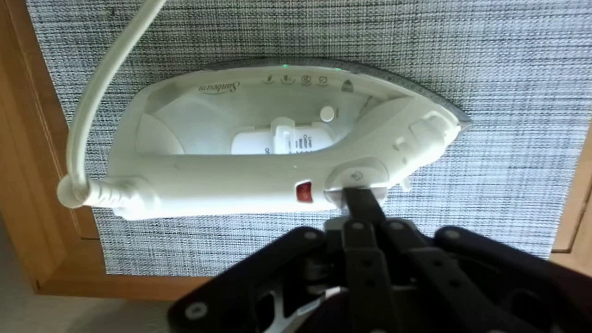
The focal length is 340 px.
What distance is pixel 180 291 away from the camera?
1.226 feet

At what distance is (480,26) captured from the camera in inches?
9.70

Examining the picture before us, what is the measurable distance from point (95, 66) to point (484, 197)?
351mm

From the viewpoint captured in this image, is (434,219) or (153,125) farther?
(434,219)

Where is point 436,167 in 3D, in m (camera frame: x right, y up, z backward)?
(0.119, 0.001, -0.293)

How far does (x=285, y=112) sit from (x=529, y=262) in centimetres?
16.6

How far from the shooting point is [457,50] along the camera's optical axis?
254mm

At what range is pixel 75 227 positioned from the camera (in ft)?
1.16

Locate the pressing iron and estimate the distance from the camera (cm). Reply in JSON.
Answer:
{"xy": [208, 182], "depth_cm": 17.5}

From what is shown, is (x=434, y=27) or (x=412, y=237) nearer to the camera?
(x=412, y=237)

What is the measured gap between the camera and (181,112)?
8.85 inches

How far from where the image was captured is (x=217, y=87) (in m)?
0.23

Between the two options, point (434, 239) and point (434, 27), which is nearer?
point (434, 239)

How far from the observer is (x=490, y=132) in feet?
0.91

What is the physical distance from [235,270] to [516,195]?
0.29 m

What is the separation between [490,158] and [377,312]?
0.848 ft

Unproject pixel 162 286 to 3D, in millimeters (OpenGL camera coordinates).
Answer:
(-149, -128, -373)

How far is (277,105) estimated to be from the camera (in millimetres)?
233
